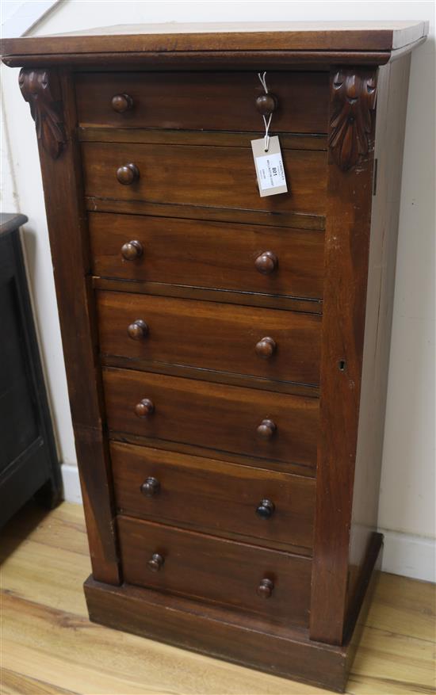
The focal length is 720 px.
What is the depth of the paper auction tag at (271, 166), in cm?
120.8
